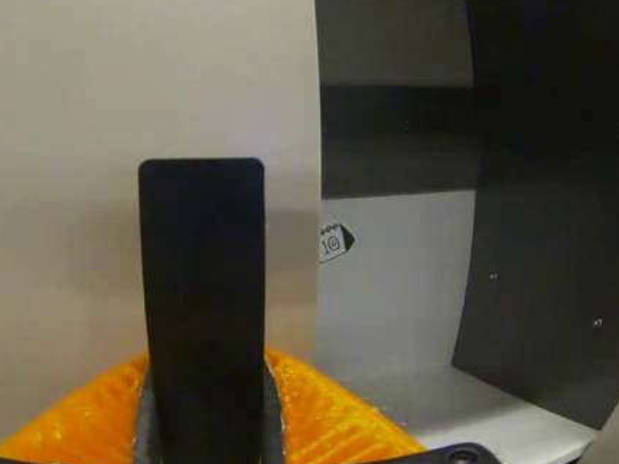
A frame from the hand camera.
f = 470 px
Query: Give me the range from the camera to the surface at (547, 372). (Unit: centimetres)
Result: The depth is 35.5 centimetres.
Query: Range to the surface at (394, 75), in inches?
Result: Looks like 14.9 inches.
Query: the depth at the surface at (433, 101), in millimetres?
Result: The camera is 400 millimetres from the surface at (433, 101).
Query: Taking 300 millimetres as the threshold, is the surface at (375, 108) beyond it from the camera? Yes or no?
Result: yes
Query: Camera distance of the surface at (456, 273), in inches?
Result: It's roughly 19.1 inches from the lens.
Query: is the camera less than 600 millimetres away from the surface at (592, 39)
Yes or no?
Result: yes
